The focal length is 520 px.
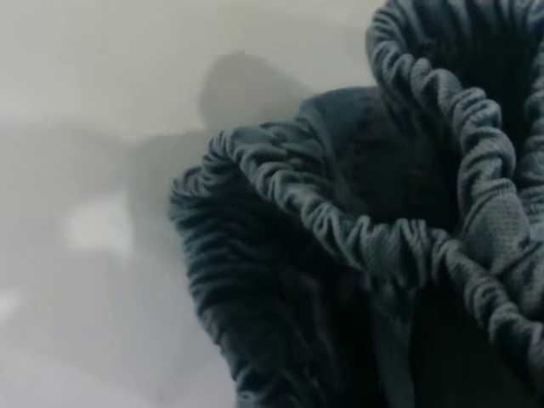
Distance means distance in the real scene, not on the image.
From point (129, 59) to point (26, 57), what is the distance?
1.40 inches

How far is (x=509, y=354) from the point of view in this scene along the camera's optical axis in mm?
101

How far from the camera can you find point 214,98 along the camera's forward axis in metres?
0.22

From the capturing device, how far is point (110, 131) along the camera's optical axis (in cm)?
19.6

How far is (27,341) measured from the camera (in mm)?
181

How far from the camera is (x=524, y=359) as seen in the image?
97 millimetres

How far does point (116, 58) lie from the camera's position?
197mm

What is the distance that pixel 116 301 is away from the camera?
7.70 inches

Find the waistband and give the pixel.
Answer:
(357, 229)

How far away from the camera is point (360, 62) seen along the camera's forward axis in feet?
0.83

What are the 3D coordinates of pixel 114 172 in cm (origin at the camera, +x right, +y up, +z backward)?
(-6.1, 1.4, -19.6)

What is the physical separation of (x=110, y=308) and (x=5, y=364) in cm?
3.8

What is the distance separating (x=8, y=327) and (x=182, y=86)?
10.9 centimetres

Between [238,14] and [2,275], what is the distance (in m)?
0.14

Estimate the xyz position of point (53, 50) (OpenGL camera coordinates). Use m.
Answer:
(-0.080, 0.057, -0.187)
